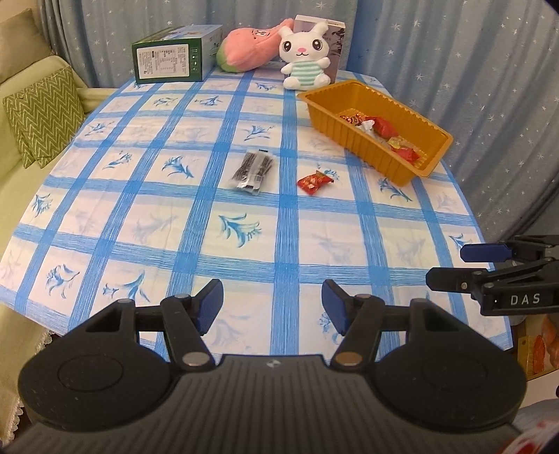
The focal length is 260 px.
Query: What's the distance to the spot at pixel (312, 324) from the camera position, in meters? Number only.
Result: 0.262
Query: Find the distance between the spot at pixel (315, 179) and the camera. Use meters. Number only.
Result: 0.377
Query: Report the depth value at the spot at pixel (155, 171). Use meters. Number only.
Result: 0.385
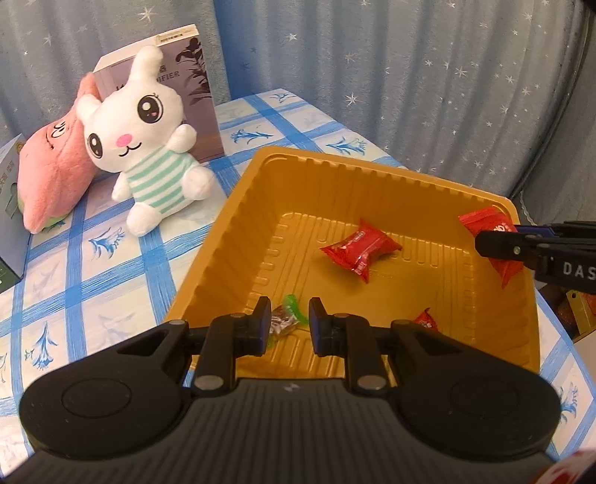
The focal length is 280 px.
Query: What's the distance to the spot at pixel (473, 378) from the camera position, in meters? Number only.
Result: 0.053
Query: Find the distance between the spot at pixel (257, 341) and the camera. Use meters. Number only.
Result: 0.093
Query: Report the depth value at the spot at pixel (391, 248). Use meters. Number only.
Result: 0.250
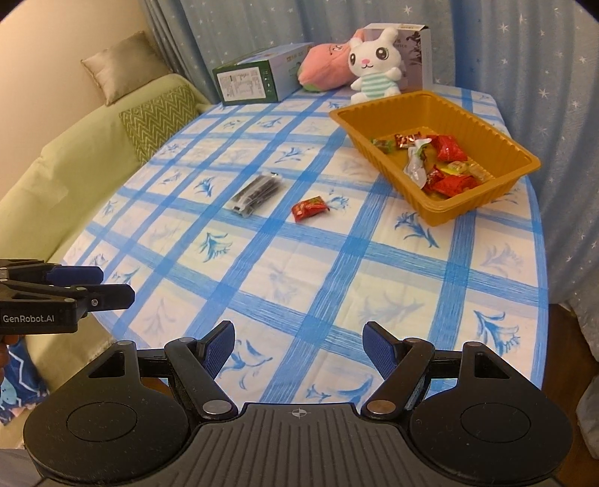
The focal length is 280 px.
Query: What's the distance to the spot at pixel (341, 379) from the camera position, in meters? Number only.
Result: 0.233
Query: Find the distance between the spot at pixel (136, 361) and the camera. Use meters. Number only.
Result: 0.070
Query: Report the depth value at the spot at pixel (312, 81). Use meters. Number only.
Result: 0.593
